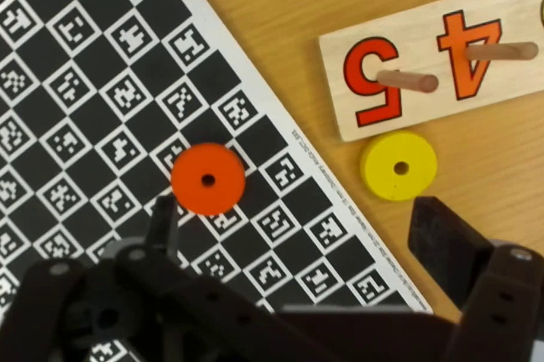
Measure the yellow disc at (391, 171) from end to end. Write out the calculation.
Actual size ≈ 3.6 cm
Opposite edges: (372, 191), (424, 139)
Size in the image = √((424 − 372)² + (191 − 139)²) = 74 px
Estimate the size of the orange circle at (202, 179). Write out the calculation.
Actual size ≈ 3.6 cm
Opposite edges: (171, 179), (244, 179)
Size in the image = 244 − 171 = 73 px
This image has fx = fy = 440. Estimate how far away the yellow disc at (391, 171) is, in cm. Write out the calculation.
Distance = focal length × actual size / size in the image = 440 × 3.6 / 74 = 21.4 cm
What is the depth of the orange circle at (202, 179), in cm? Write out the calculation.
Distance = focal length × actual size / size in the image = 440 × 3.6 / 73 = 21.7 cm
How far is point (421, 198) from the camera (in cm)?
15.4
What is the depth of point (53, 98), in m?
0.219
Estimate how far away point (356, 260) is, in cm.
23.3
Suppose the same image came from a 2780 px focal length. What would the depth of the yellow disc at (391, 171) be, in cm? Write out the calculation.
Distance = focal length × actual size / size in the image = 2780 × 3.6 / 74 = 135.2 cm
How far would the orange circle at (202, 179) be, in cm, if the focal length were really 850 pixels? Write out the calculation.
Distance = focal length × actual size / size in the image = 850 × 3.6 / 73 = 41.9 cm
